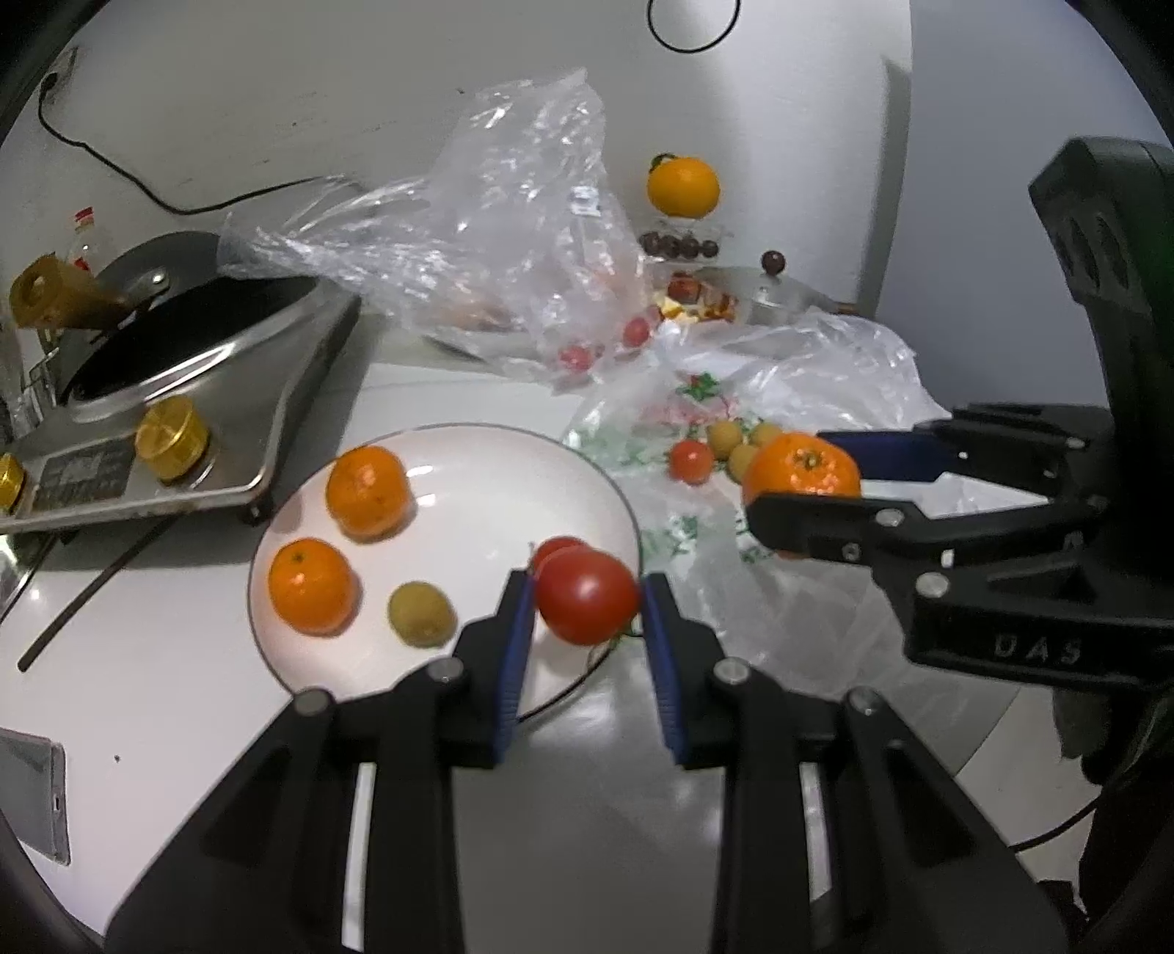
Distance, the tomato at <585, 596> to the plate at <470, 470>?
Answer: 15.0 centimetres
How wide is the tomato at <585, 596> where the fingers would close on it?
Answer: 2.6 centimetres
